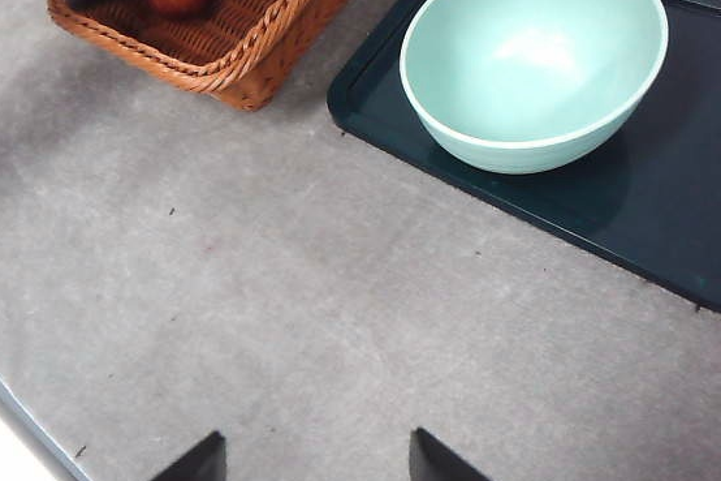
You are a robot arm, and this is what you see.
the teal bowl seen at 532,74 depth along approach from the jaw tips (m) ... 0.26
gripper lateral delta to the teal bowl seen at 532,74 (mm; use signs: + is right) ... +124
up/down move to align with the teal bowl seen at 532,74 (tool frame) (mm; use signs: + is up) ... +75
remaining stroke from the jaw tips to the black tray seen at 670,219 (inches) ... 7
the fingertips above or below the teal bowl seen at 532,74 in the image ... below
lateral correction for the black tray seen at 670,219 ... right
